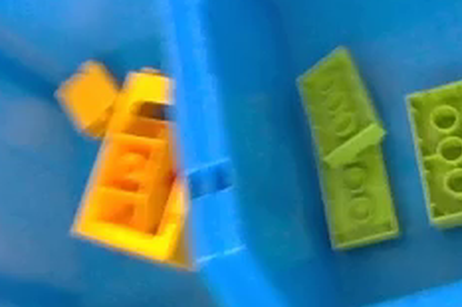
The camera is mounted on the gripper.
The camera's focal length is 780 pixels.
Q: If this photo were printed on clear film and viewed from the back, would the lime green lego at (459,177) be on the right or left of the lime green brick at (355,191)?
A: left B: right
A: A
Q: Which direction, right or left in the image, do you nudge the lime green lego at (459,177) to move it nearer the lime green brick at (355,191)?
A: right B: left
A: B
